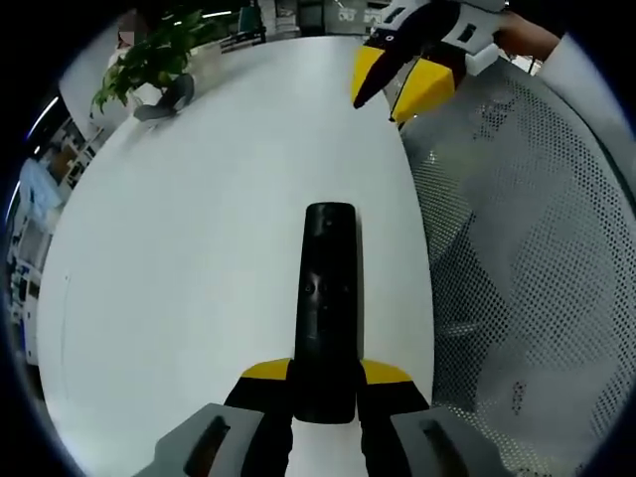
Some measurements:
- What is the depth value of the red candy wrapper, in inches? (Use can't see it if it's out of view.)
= can't see it
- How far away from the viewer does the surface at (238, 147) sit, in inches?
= 8.6
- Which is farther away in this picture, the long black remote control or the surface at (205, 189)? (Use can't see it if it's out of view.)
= surface at (205, 189)
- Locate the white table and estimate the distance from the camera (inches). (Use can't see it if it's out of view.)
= (199, 248), 6.5 in
